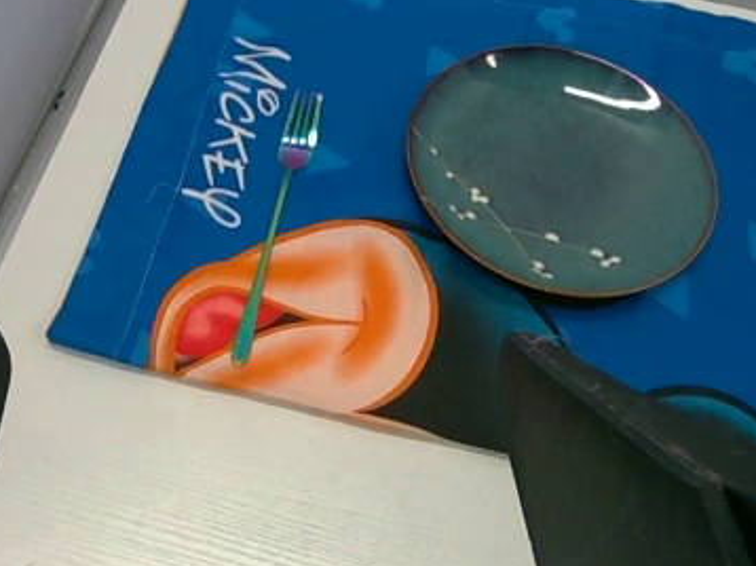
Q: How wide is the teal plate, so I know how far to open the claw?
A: Around 0.211 meters, I'd say.
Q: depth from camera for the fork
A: Depth: 0.590 meters.
